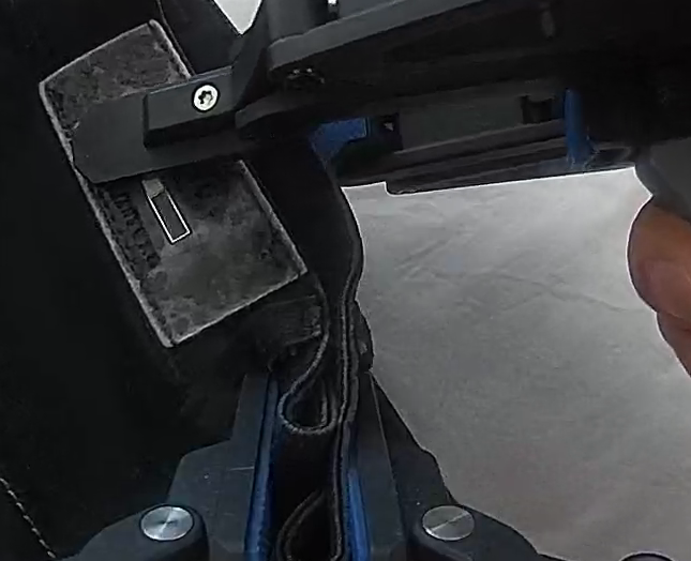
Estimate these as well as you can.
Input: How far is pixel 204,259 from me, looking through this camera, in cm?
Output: 11.7 cm
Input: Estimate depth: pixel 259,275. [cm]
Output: 11.7 cm
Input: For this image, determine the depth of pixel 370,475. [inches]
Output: 3.6 in
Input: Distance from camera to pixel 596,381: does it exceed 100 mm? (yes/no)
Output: Yes
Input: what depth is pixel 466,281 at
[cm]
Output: 20.1 cm
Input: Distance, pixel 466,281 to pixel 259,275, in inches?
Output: 3.9 in
